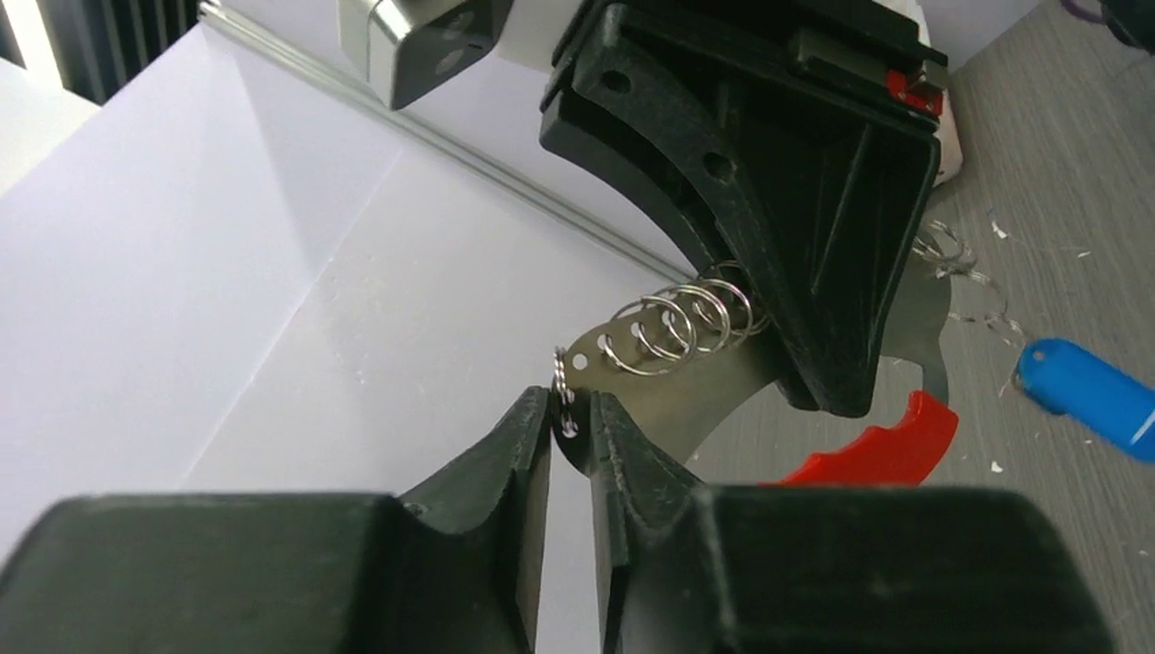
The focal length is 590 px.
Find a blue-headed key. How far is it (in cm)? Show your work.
Pixel: (1068, 380)
Edges: (1080, 422), (1111, 364)
Size in pixels = sqrt((1111 - 1080)^2 + (422 - 364)^2) = 66 px
Real size ≈ 2.1 cm
Distance from the camera = focal length * real size / size in pixels = 590 * 2.1 / 66 = 18.8 cm
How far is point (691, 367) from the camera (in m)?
0.159
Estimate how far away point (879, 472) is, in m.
0.180
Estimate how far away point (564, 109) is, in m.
0.165
